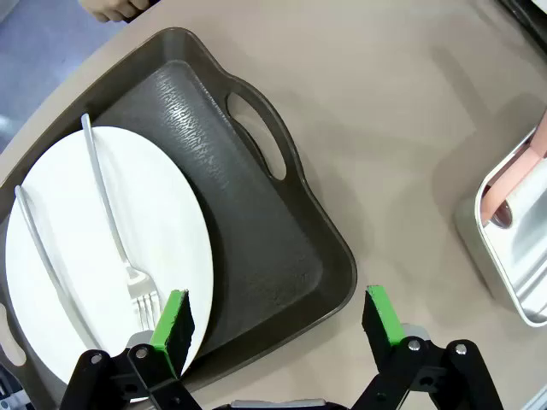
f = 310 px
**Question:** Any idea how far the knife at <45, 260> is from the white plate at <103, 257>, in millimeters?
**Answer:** 75 mm

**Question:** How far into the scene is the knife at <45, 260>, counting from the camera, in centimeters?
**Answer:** 24.5 cm

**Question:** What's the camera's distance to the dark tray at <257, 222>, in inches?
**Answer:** 9.6 in

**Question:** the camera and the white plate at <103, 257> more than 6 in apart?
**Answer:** yep

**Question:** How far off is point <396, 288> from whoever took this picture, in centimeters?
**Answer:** 22.5 cm

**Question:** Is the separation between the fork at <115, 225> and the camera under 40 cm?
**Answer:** yep

